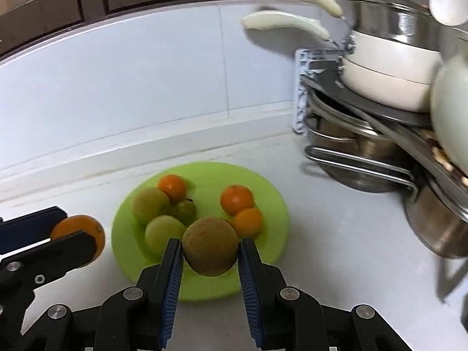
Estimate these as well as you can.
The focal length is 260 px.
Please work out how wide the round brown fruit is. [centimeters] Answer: Something like 2.5 centimetres.
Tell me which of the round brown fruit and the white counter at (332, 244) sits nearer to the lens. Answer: Looks like the round brown fruit.
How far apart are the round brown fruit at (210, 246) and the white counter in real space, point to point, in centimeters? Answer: Approximately 23.5 centimetres.
